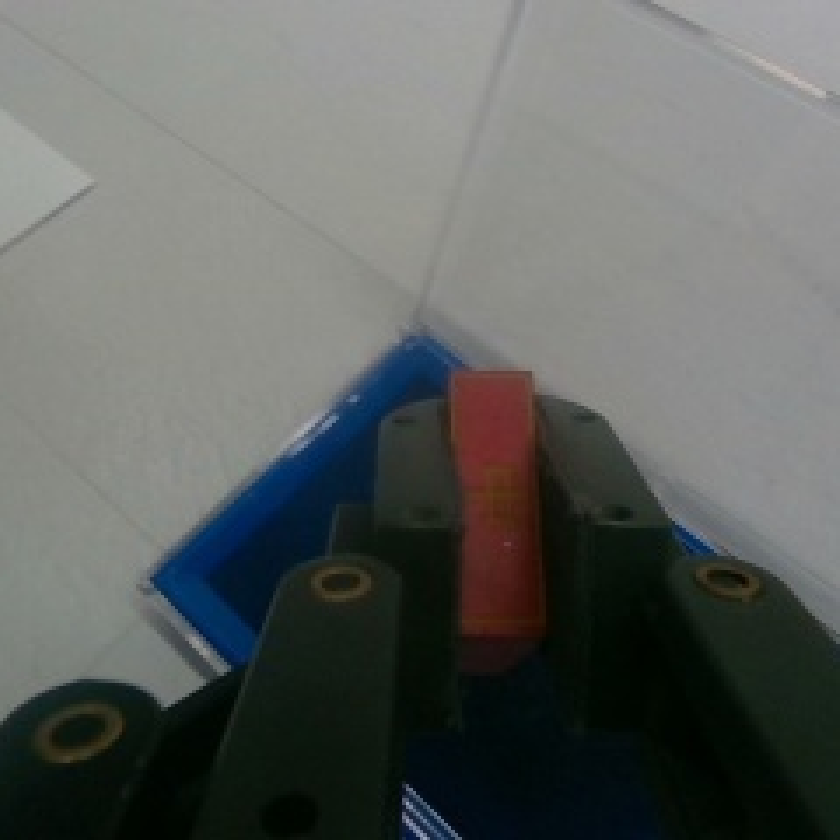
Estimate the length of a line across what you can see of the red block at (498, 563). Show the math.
Real size ≈ 4.0 cm
Edge pixels: (491, 371), (503, 668)
Size in pixels = √((503 - 491)² + (668 - 371)²) = 297 px
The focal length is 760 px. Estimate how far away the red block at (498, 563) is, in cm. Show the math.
Distance = focal length × real size / size in pixels = 760 × 4.0 / 297 = 10.2 cm
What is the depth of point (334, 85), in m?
0.246
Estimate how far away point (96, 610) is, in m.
0.171
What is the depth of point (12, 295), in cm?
21.0
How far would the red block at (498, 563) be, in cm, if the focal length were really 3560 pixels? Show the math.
Distance = focal length × real size / size in pixels = 3560 × 4.0 / 297 = 47.9 cm
